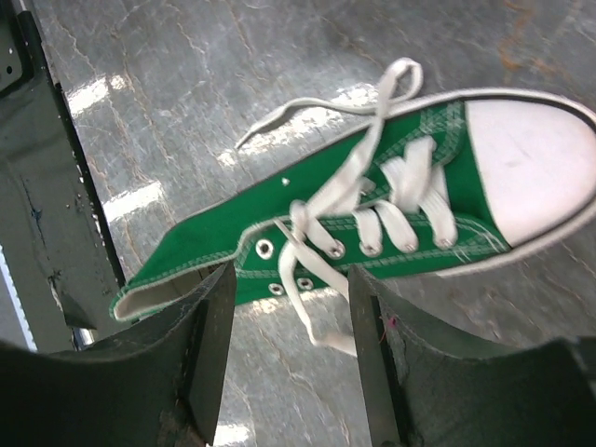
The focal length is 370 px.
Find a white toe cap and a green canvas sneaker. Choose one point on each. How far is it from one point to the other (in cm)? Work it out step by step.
White toe cap: at (535, 149), depth ≈ 15.7 cm
Green canvas sneaker: at (458, 182), depth ≈ 16.7 cm
Offset in the image plane ≈ 3.2 cm
Depth offset = 16.7 − 15.7 = 1.0 cm
Distance = √(offset in the image plane² + depth offset²) = √(3.2² + 1.0²) = 3.4 cm
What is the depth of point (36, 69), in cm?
29.4
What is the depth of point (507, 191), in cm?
16.0
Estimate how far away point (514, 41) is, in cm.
18.9
